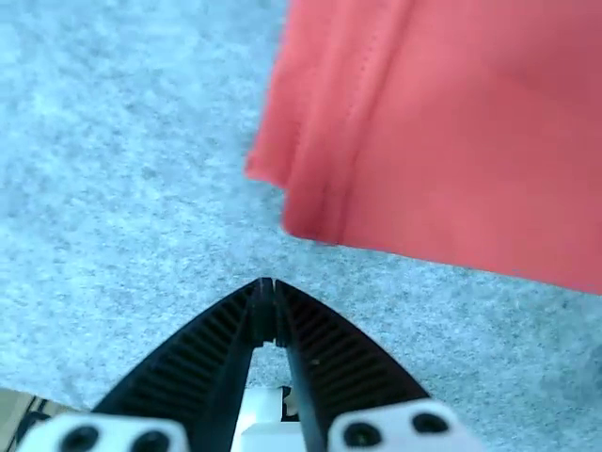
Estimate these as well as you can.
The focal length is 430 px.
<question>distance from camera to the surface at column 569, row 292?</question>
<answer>17.6 centimeters.</answer>
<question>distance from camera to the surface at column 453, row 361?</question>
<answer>20.1 centimeters.</answer>
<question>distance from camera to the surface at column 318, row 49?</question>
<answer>11.4 centimeters.</answer>
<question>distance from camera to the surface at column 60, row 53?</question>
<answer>11.4 centimeters.</answer>
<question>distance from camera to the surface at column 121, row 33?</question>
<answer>11.1 centimeters.</answer>
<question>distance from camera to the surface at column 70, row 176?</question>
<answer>13.7 centimeters.</answer>
